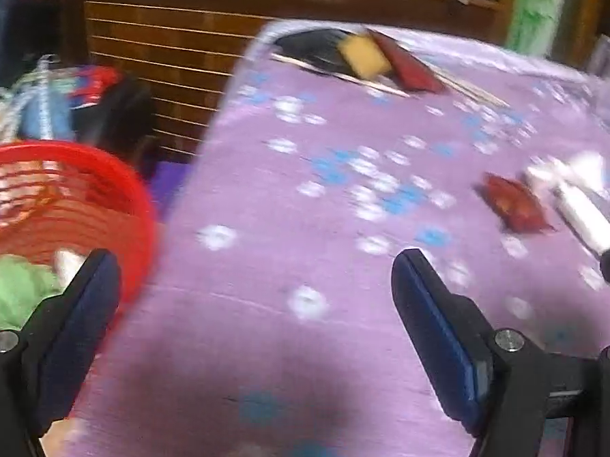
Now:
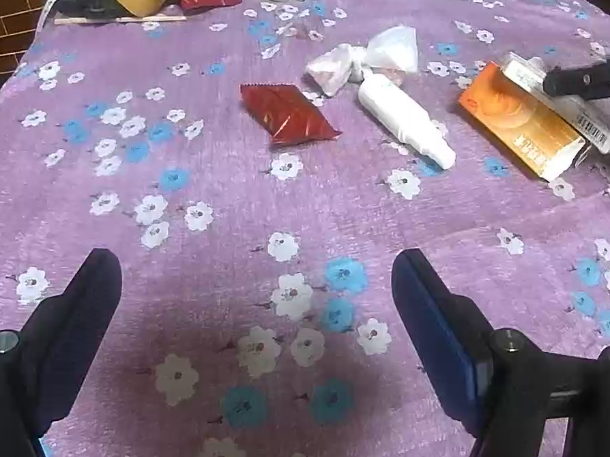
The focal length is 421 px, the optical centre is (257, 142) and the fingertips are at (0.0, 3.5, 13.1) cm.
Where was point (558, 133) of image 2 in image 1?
out of view
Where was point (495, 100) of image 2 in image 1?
out of view
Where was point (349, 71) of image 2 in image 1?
[555, 181]
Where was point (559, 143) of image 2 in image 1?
out of view
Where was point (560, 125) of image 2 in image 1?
out of view
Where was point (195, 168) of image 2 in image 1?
[450, 232]
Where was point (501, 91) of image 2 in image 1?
out of view
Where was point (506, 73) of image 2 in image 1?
out of view
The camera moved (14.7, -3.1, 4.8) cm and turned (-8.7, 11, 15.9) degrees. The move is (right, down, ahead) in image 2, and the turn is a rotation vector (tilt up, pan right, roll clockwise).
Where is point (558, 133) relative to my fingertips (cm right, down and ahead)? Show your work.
Same point in image 1: out of view, so can't triangulate
Depth ≈ 25.7 cm
Right of the camera ≈ 22.7 cm
Down from the camera ≈ -0.7 cm
Offset = (right, down, depth) − fingertips = (22.7, -0.7, 25.7) − (0.0, 3.5, 13.1) = (22.7, -4.2, 12.6) cm
Between the fingers? no
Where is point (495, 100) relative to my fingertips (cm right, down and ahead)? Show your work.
Same point in image 1: out of view, so can't triangulate
Depth ≈ 29.9 cm
Right of the camera ≈ 19.2 cm
Down from the camera ≈ -3.4 cm
Offset = (right, down, depth) − fingertips = (19.2, -3.4, 29.9) − (0.0, 3.5, 13.1) = (19.2, -6.9, 16.8) cm
Between the fingers? no
